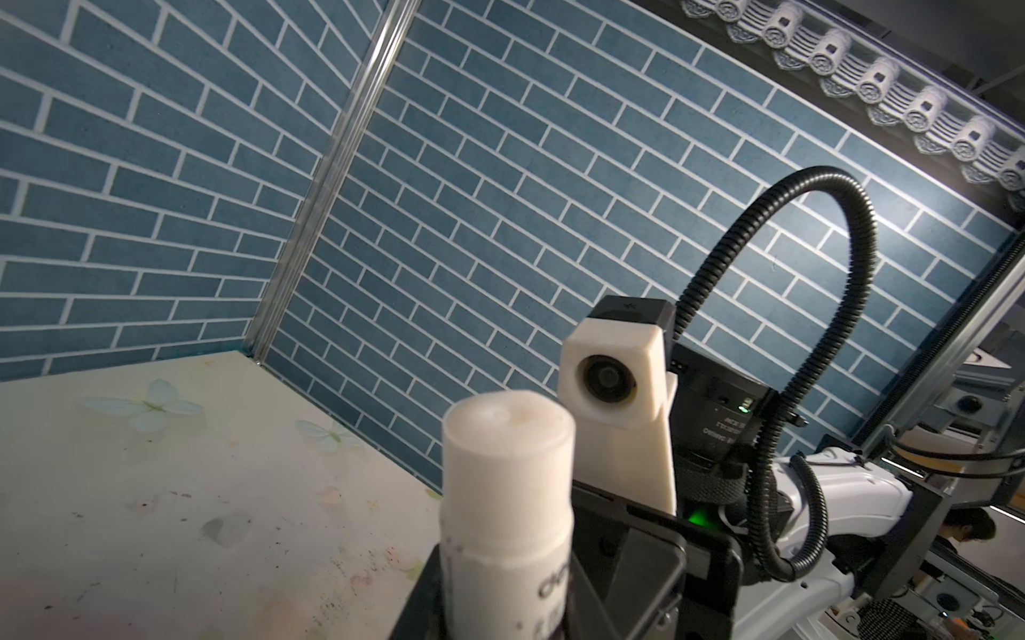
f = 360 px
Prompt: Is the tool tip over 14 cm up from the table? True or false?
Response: true

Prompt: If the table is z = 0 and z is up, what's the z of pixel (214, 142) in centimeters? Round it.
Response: 32 cm

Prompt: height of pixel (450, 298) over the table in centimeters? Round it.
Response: 29 cm

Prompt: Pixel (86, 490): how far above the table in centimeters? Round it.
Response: 0 cm

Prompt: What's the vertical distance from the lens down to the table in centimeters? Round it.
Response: 38 cm

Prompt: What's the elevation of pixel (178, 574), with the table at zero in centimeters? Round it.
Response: 0 cm

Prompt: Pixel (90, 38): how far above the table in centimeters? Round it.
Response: 36 cm

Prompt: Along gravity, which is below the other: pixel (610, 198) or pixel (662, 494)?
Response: pixel (662, 494)

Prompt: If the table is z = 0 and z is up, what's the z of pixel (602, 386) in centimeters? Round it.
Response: 37 cm

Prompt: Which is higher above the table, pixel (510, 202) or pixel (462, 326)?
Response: pixel (510, 202)

